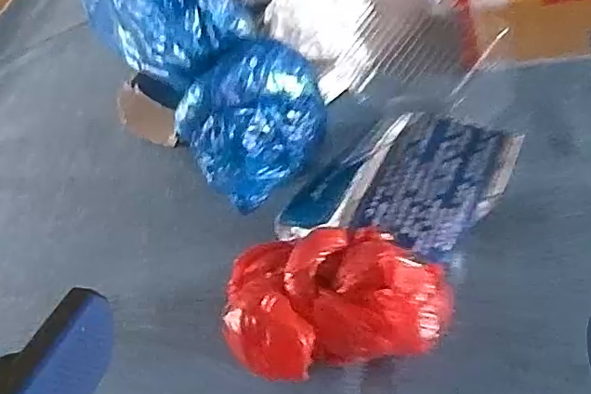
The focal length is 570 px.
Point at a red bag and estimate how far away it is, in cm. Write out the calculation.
Pixel: (334, 294)
Endpoints: (319, 228), (348, 363)
Apparent size = √((348 − 319)² + (363 − 228)²) = 138 px
Actual size ≈ 4.9 cm
Distance from the camera = focal length × actual size / apparent size = 570 × 4.9 / 138 = 20.2 cm
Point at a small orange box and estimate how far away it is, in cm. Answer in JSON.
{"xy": [545, 1], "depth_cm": 25.0}
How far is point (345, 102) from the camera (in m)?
0.30
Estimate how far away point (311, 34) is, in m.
0.28
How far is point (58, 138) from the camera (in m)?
0.36
